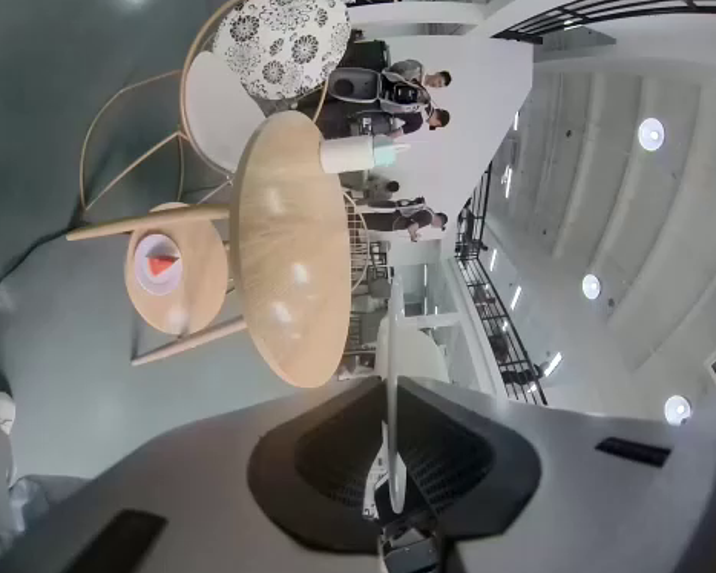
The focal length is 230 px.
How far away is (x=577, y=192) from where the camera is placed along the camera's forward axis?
3.44 meters

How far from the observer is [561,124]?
10.551 feet

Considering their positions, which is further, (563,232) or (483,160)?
(563,232)

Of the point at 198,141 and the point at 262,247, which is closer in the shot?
the point at 262,247

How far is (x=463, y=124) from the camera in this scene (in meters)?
2.89

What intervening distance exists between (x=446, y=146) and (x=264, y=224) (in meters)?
3.86

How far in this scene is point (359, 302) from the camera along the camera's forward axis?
368.0cm

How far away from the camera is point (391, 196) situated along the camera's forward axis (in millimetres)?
3649

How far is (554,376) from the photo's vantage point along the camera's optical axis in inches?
148.00

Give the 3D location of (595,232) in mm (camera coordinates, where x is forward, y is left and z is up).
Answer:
(3280, -4901, 1047)

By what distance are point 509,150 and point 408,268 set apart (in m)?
4.11

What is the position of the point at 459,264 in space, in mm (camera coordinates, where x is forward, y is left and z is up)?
(5727, -2661, 566)

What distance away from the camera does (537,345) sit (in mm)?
4384

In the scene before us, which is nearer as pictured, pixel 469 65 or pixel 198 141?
pixel 198 141

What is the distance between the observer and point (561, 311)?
3.98 meters

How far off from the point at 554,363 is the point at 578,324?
1.00m

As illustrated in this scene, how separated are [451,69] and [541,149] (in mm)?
3468

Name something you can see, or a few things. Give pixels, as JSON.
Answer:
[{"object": "plate", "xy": [160, 278]}]
